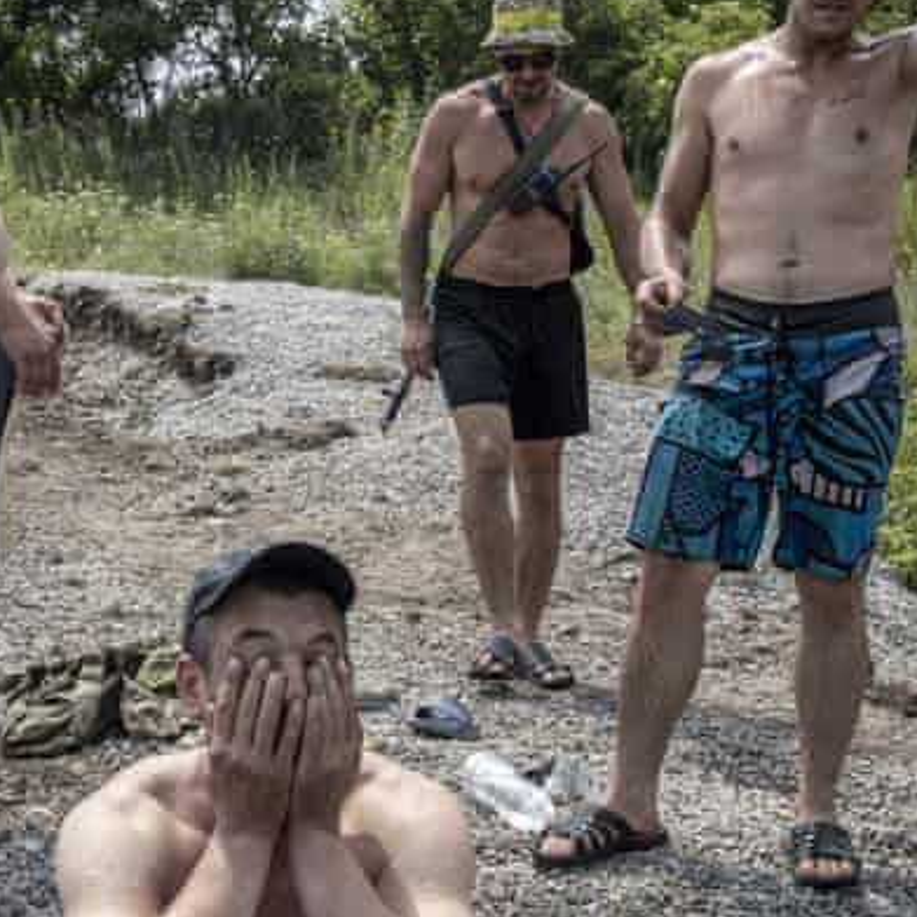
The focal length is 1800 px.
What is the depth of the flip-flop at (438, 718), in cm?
521.5
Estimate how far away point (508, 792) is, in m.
4.637
